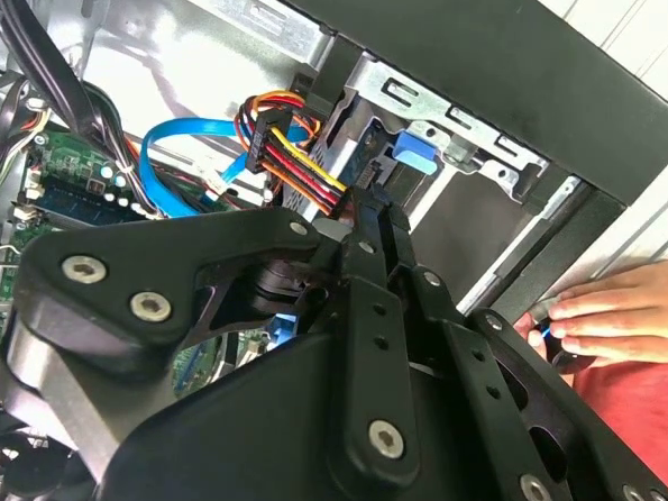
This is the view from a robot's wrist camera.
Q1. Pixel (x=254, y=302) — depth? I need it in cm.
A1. The depth is 11.2 cm.

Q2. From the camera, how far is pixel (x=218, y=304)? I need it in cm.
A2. It's 10.3 cm away.

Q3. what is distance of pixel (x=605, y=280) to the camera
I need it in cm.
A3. 42.0 cm, roughly.

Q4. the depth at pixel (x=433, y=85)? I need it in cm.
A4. Roughly 13.8 cm.

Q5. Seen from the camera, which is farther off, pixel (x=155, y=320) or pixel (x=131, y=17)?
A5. My answer is pixel (x=131, y=17).

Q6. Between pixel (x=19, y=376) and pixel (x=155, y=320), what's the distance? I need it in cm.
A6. 2.6 cm or so.

